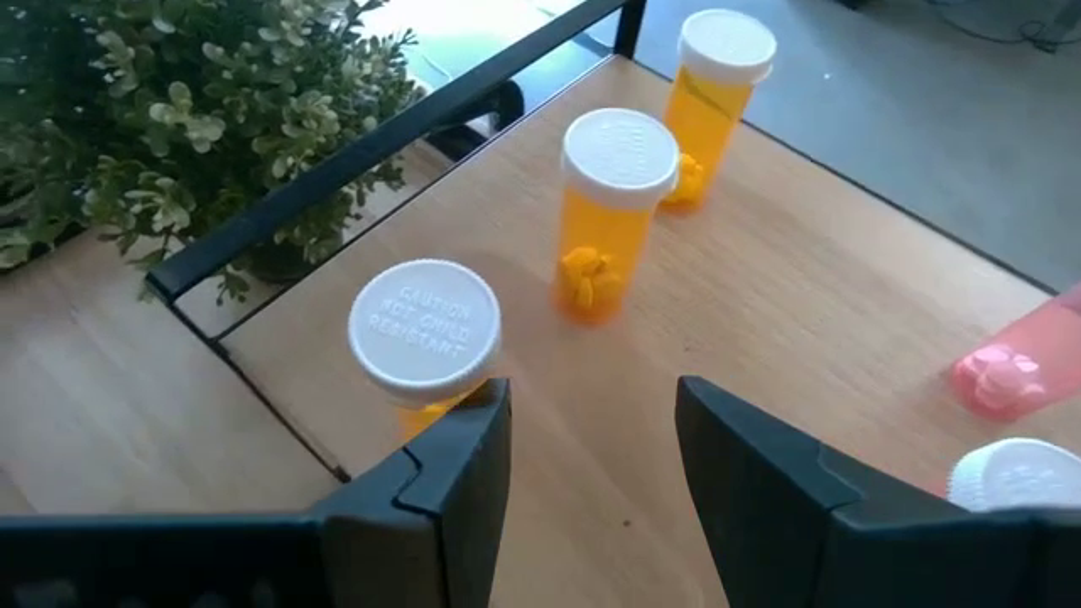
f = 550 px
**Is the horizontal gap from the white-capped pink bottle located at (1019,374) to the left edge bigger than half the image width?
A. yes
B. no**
A. yes

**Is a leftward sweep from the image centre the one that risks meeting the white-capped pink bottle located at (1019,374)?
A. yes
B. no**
B. no

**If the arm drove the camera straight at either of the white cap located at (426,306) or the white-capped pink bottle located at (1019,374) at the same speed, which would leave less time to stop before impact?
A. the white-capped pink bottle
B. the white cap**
B. the white cap

